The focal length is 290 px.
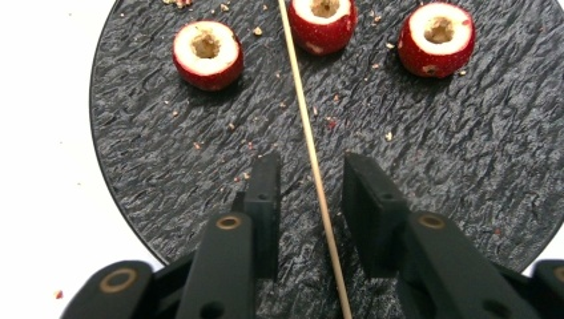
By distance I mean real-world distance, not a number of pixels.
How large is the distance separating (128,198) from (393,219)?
0.312 feet

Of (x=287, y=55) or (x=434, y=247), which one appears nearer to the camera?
(x=434, y=247)

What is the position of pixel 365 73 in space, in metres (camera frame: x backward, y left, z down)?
(-0.137, -0.039, -0.041)

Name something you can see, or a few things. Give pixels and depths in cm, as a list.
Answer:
- black slate plate [466, 173]: 12.0 cm
- thin wooden skewer [313, 156]: 12.5 cm

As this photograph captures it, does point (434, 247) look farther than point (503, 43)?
No

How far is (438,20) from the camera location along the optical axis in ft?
0.402

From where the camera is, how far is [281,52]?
13.9 cm

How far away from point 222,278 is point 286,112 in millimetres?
92

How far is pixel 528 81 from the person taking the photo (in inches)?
4.93

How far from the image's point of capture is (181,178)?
0.118 m

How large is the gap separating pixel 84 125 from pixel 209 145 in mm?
69

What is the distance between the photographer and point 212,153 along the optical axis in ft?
0.408

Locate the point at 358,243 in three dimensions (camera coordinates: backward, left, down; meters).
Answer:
(-0.085, -0.022, 0.025)

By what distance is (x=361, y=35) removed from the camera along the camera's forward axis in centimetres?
14.2

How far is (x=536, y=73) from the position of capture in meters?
0.125

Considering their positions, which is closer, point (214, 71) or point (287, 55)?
point (214, 71)

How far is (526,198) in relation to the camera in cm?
11.1

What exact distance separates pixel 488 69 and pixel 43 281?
0.720 feet
